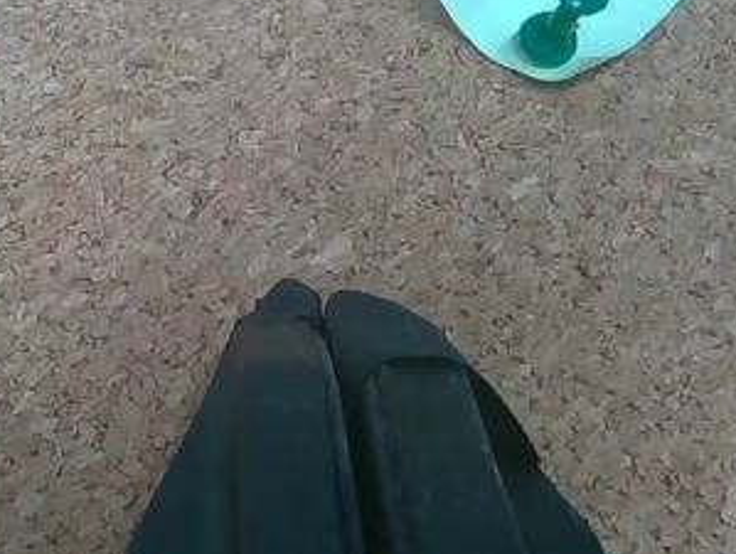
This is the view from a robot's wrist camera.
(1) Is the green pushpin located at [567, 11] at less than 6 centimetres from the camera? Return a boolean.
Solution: false
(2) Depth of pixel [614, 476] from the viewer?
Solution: 10 centimetres
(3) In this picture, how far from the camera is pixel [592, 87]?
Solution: 13 centimetres
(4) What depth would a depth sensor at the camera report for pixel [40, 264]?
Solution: 10 centimetres
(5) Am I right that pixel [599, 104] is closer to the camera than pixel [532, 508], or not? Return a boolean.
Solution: false
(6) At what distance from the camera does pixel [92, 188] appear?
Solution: 11 centimetres
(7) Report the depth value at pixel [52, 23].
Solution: 12 centimetres
